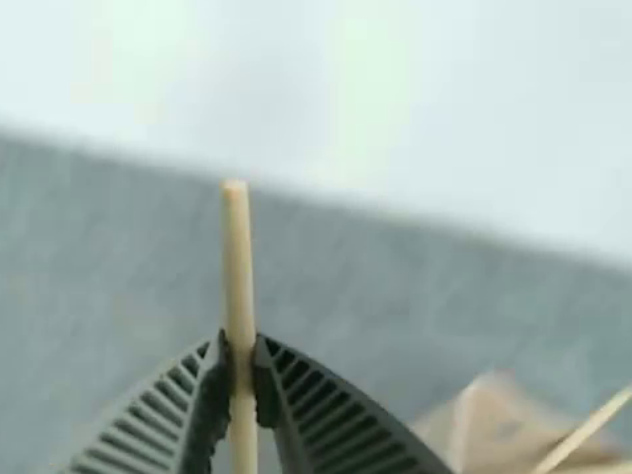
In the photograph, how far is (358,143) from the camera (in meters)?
0.468

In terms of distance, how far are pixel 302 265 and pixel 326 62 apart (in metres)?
0.151

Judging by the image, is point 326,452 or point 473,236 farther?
point 473,236

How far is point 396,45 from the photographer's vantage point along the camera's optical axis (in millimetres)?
398

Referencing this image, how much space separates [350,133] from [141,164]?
16.1cm

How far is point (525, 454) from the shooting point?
0.924 ft

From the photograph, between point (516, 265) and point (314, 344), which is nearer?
point (314, 344)

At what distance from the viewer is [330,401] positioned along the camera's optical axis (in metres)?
0.105

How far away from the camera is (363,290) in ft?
1.555

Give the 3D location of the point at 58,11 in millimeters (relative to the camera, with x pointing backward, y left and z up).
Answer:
(-361, 156, 137)

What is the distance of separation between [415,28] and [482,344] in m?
0.256

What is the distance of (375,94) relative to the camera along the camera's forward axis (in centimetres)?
43.0

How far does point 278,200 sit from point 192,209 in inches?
2.94

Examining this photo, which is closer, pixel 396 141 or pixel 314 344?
pixel 314 344

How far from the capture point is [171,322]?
0.392 meters

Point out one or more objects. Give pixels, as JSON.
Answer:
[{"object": "chopstick", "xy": [235, 265]}]

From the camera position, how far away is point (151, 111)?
429 mm

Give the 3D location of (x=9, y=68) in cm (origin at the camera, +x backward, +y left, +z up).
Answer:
(-39.1, 20.3, 11.2)
